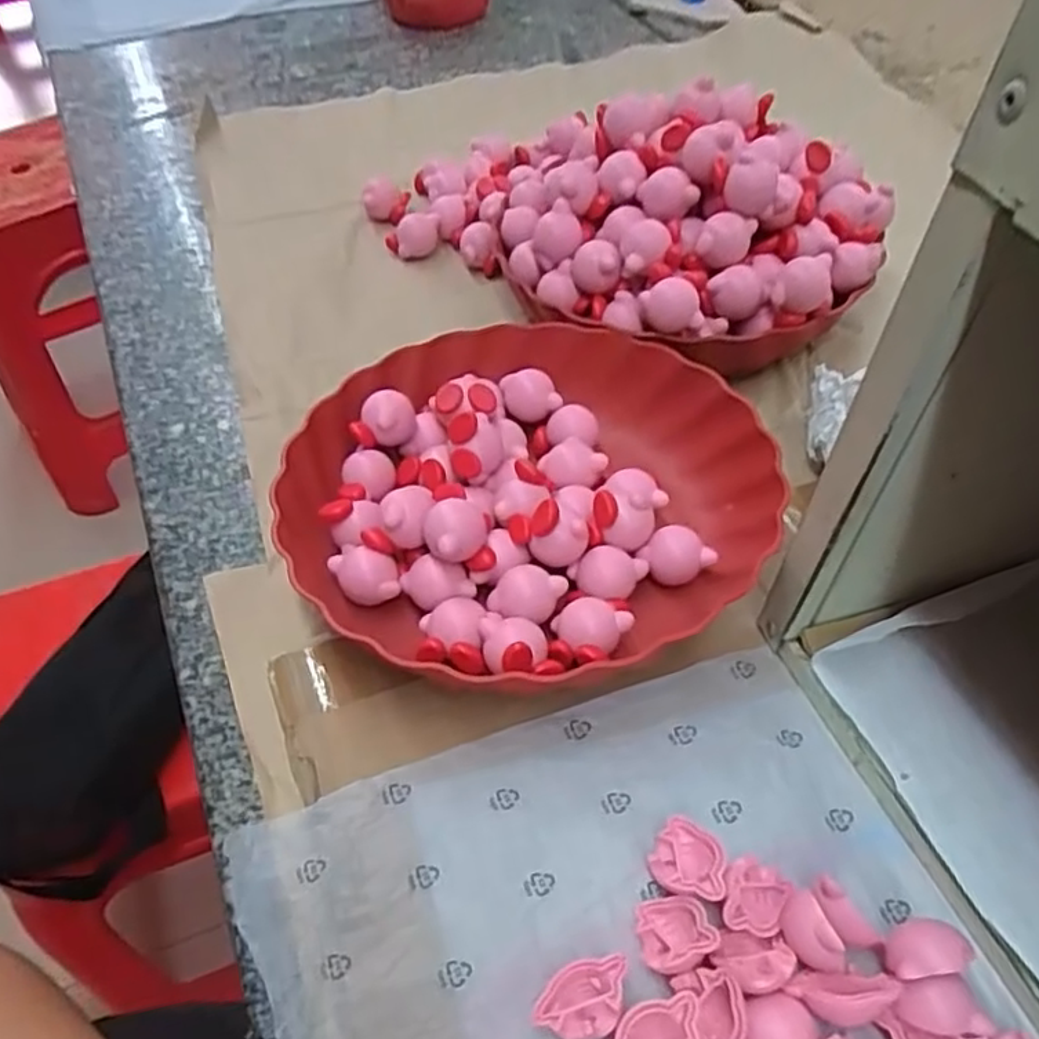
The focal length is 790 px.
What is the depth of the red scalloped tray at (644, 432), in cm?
40.6
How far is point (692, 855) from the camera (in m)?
0.302
